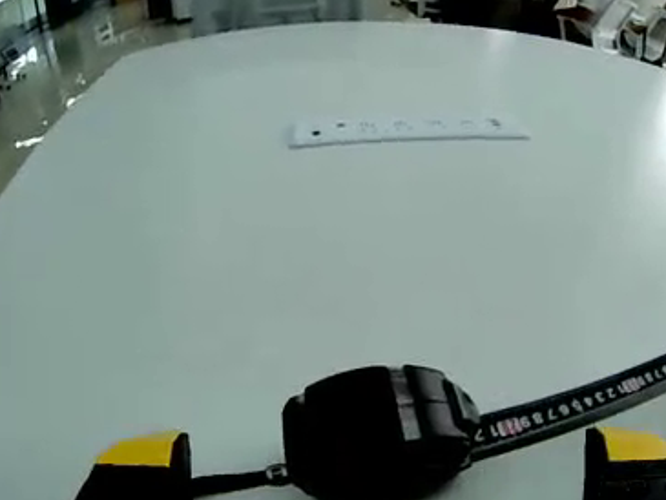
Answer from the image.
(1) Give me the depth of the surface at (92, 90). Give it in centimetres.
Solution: Around 61.5cm.
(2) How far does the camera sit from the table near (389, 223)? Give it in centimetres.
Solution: Around 30.7cm.
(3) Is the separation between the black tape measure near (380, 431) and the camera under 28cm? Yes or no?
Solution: Yes.
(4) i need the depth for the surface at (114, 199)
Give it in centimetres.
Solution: Around 35.8cm.
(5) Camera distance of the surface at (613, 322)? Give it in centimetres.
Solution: Around 22.5cm.
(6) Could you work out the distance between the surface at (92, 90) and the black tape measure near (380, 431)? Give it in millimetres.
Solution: Around 794mm.
